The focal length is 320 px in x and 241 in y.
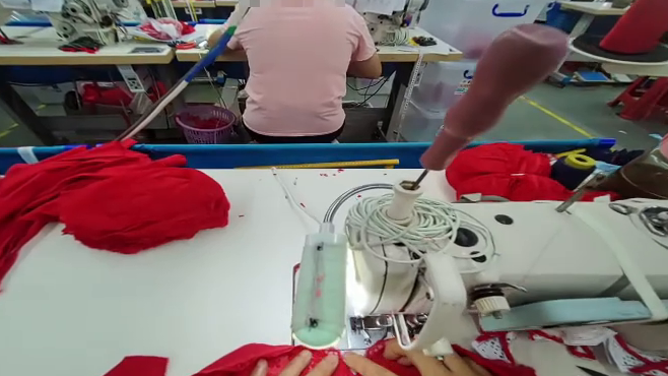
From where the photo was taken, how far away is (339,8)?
0.867 metres

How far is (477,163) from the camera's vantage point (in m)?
0.486

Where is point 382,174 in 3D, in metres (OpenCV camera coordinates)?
(0.086, -0.032, 0.579)

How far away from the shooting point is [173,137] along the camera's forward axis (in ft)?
5.704

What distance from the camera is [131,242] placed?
0.383 meters

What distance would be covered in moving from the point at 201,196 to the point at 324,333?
317mm

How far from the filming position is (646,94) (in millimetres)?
2641

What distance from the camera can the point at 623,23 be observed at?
393 millimetres

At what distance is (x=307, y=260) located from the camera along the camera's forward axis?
184 mm

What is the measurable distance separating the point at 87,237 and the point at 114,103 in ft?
5.303

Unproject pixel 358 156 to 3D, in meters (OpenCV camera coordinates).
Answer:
(0.052, -0.090, 0.699)

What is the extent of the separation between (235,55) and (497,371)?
1.149 meters

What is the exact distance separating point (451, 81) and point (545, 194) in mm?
1381

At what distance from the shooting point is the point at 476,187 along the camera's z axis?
0.456m

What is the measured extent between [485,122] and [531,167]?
16.50 inches

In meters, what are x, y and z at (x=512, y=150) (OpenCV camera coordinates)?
(0.265, -0.073, 0.496)

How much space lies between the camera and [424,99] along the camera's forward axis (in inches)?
66.36
